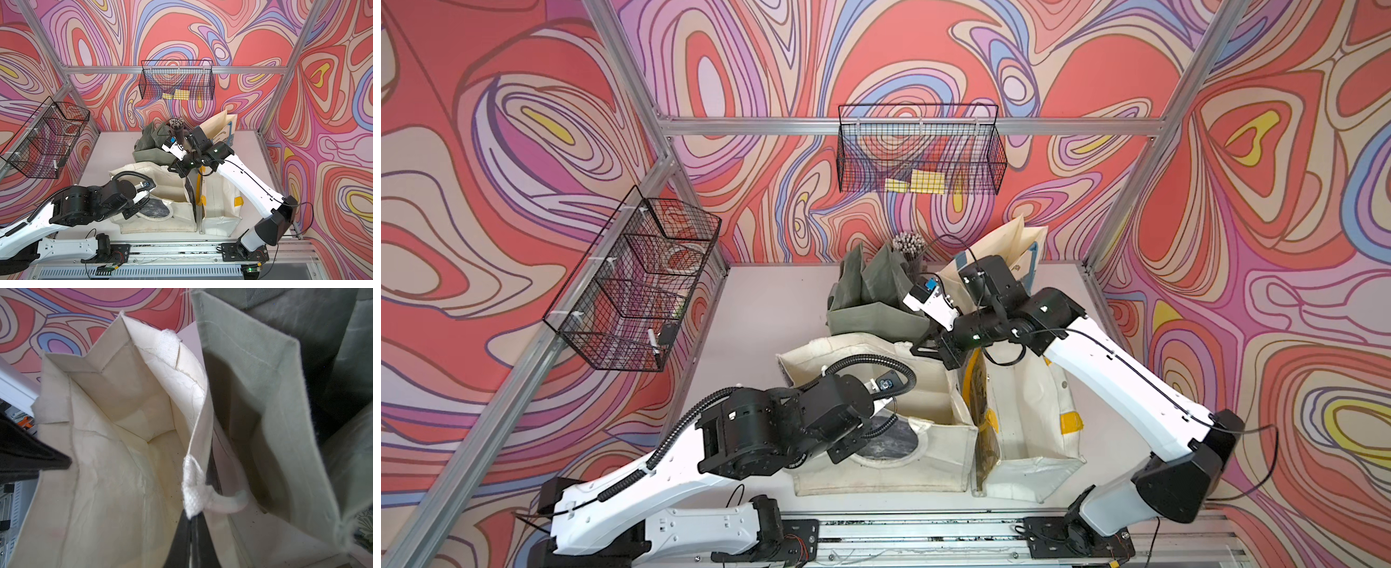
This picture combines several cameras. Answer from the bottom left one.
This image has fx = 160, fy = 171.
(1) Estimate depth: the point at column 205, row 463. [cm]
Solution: 10.4 cm from the camera.
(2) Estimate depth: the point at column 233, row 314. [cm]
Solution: 12.1 cm from the camera.
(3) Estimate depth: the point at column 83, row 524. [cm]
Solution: 15.3 cm from the camera.
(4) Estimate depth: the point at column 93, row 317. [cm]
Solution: 50.5 cm from the camera.
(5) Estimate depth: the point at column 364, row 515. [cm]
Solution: 24.0 cm from the camera.
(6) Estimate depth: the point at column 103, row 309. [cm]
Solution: 49.8 cm from the camera.
